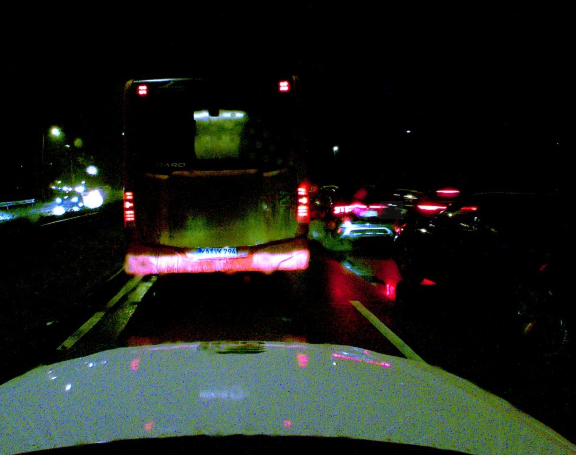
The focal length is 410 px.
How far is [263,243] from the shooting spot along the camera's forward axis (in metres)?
5.57

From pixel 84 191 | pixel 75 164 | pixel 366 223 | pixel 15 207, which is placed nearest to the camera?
pixel 366 223

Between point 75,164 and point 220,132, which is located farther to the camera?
point 75,164

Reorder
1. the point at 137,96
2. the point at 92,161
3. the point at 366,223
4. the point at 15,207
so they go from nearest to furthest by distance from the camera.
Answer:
1. the point at 137,96
2. the point at 366,223
3. the point at 15,207
4. the point at 92,161

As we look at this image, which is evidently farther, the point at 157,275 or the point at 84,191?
the point at 84,191

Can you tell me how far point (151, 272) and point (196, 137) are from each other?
1.89 m

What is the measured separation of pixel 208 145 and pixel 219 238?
4.05 feet

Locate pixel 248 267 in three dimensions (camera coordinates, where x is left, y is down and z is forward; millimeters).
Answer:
(540, 521, 5541)

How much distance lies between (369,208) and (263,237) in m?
5.45

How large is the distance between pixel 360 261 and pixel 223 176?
4.27 meters

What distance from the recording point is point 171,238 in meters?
5.35

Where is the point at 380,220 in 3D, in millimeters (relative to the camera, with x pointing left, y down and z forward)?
(-2203, -195, 10480)

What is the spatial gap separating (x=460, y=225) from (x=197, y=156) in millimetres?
3476

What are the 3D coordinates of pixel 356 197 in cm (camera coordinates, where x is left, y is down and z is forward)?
(-163, -75, 1045)

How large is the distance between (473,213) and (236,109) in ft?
10.5

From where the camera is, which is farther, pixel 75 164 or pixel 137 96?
pixel 75 164

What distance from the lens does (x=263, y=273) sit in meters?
5.51

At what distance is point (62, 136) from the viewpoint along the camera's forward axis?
2300 inches

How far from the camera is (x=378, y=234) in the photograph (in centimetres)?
1056

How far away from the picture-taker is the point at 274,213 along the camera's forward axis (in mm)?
5550

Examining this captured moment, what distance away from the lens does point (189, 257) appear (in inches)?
214

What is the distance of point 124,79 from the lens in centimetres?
511

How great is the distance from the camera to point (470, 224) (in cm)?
533
